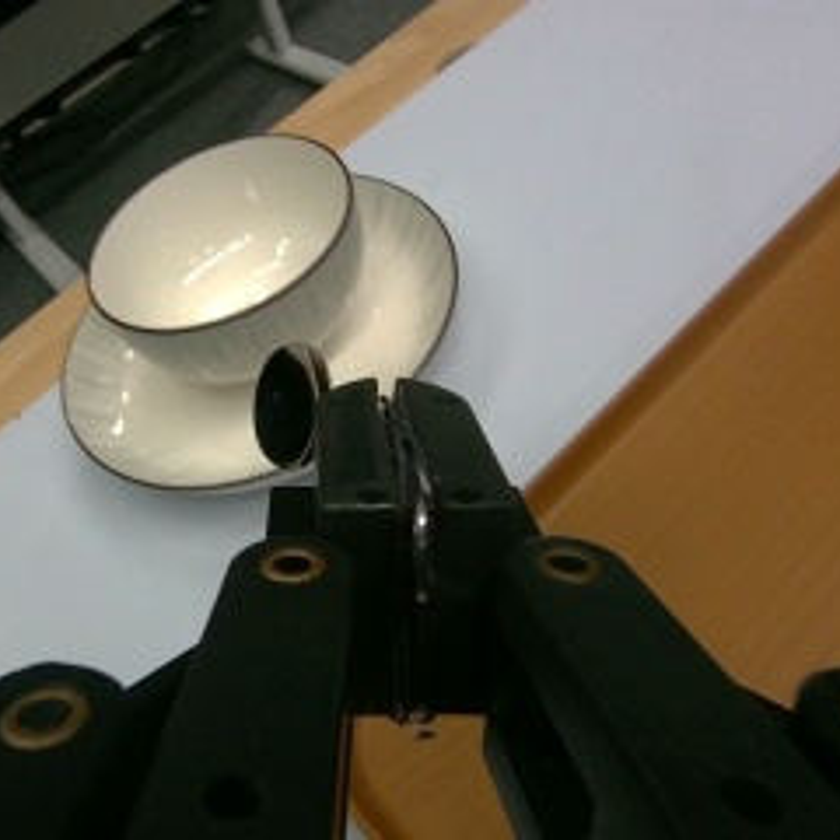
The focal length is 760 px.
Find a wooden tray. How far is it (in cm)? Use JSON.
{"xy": [834, 386], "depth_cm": 25.3}
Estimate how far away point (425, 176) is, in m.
0.395
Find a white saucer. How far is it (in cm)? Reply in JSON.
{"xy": [393, 302], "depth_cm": 33.7}
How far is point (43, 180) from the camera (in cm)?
189.7
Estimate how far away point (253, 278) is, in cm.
34.6
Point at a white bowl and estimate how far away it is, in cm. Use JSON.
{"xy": [222, 246], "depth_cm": 34.8}
